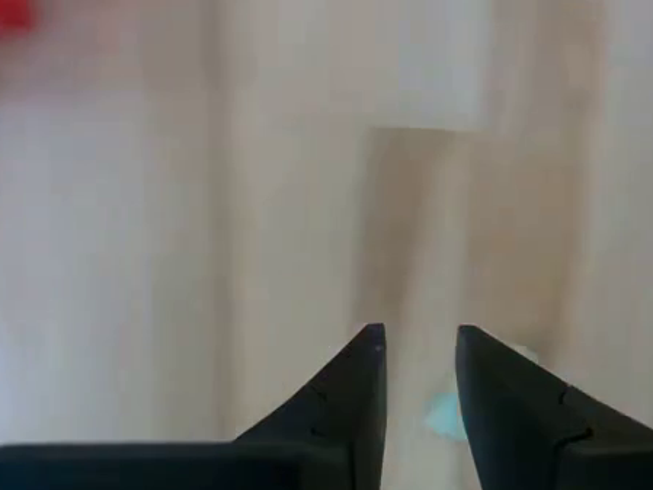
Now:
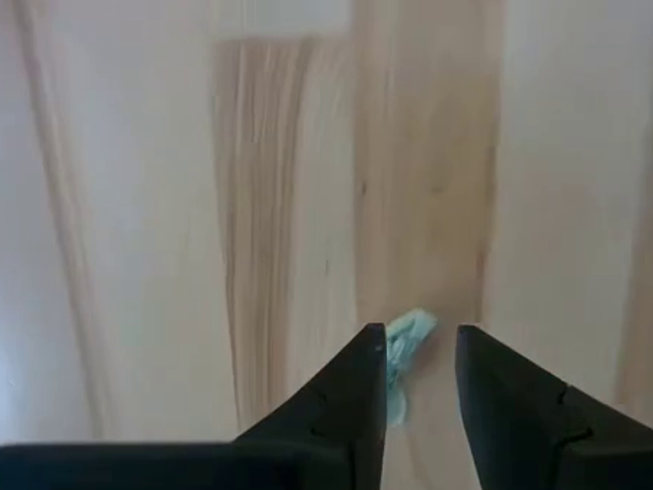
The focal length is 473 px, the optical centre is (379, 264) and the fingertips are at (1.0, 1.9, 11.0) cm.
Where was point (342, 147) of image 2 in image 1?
[461, 217]
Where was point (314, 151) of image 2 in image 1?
[439, 219]
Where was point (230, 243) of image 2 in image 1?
[362, 284]
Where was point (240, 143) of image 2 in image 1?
[380, 210]
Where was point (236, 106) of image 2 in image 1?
[381, 179]
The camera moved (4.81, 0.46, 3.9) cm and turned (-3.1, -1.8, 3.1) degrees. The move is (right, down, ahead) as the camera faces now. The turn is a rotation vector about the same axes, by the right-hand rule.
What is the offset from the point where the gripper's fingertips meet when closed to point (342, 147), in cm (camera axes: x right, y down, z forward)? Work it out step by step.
Match in image 1: (461, 217)
Lens distortion: small
Without the rotation = (461, 217) rotated by (3.1, 1.8, -3.1) degrees = (474, 186)
Parallax in x = 474 - 342 = 132 px
Pixels from centre = 474 - 379 = 95 px
Depth = (focal length × move right - pixels from centre × move ahead) / parallax = (473 × 4.81 - 95 × 3.9) / 132 = (2275.13 - 370.5) / 132 = 1904.63 / 132 = 14.4 cm
Right of the camera = (x - centre x) × depth / focal length = (342 - 379) × 14.4 / 473 = -1.1 cm
Down from the camera = (y - centre y) × depth / focal length = (147 - 264) × 14.4 / 473 = -3.6 cm
From the fingertips = (right, down, depth) - fingertips = (-1.1, -3.6, 14.4) - (1.0, 1.9, 11.0) = (-2.1, -5.5, 3.4) cm
Is that point where the fingertips would close? no
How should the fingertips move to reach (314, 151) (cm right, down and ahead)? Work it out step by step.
Match in image 1: (439, 219)
Lens distortion: small
Without the rotation = (439, 219) rotated by (3.1, 1.8, -3.1) degrees = (451, 189)
Parallax in x = 451 - 314 = 137 px
Pixels from centre = 451 - 379 = 72 px
Depth = (focal length × move right - pixels from centre × move ahead) / parallax = (473 × 4.81 - 72 × 3.9) / 137 = (2275.13 - 280.8) / 137 = 1994.33 / 137 = 14.6 cm
Right of the camera = (x - centre x) × depth / focal length = (314 - 379) × 14.6 / 473 = -2.0 cm
Down from the camera = (y - centre y) × depth / focal length = (151 - 264) × 14.6 / 473 = -3.5 cm
From the fingertips = (right, down, depth) - fingertips = (-2.0, -3.5, 14.6) - (1.0, 1.9, 11.0) = (-3.0, -5.4, 3.6) cm
Is that point where the fingertips would close? no
